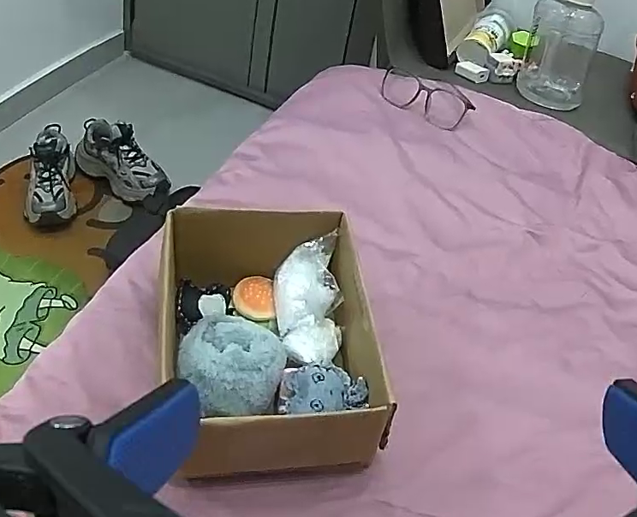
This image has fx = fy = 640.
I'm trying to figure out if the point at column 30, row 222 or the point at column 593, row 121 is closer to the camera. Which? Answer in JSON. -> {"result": "point at column 593, row 121"}
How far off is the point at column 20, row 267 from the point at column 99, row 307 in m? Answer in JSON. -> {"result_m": 0.738}
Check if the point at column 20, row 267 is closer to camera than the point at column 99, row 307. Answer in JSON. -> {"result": false}
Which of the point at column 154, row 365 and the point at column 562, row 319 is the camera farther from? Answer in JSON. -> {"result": "point at column 562, row 319"}
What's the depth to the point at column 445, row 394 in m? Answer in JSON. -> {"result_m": 0.539}
